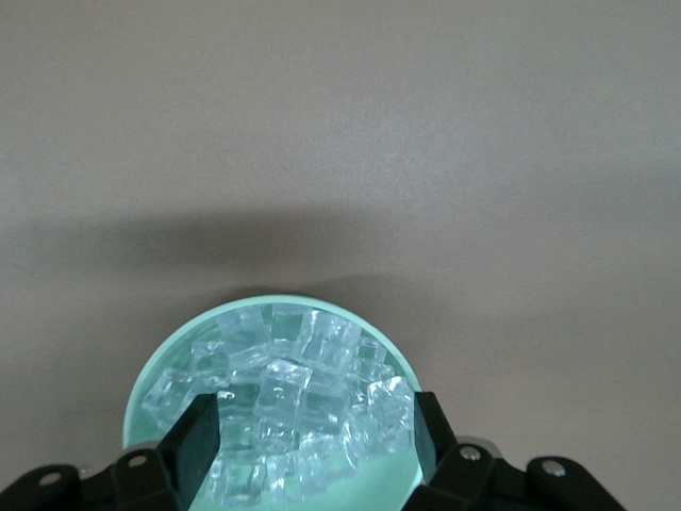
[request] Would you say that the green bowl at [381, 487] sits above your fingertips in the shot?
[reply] No.
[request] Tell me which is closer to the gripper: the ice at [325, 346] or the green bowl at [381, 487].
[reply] The ice.
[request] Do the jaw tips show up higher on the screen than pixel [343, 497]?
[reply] Yes.
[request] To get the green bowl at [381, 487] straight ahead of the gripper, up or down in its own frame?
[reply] Down.
